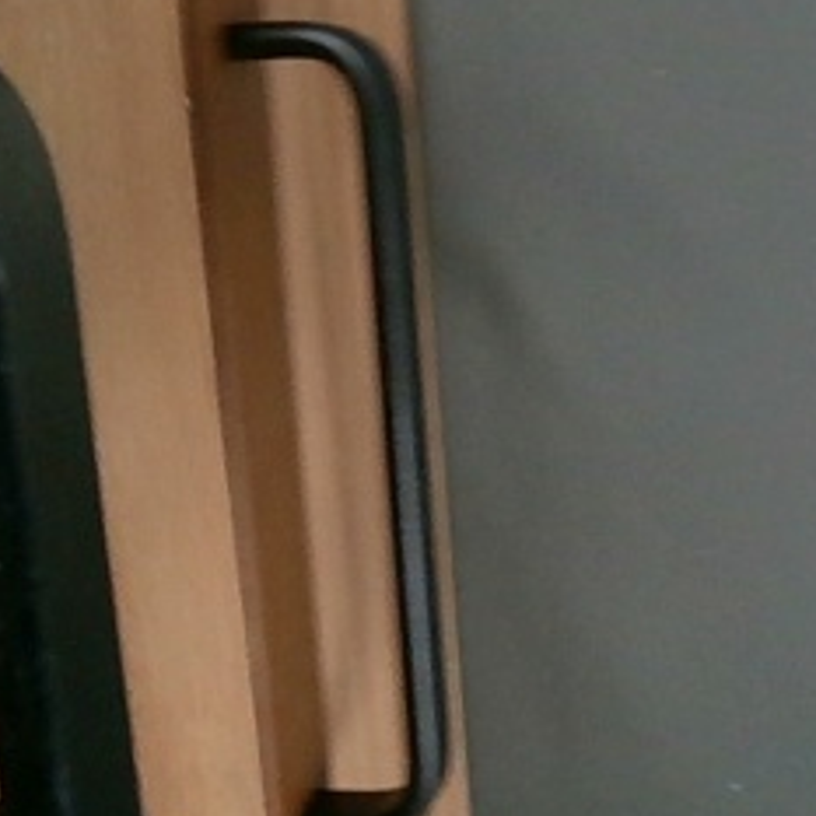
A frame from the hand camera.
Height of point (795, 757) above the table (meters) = 0.000
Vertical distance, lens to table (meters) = 0.380
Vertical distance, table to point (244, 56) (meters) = 0.134
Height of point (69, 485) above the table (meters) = 0.276
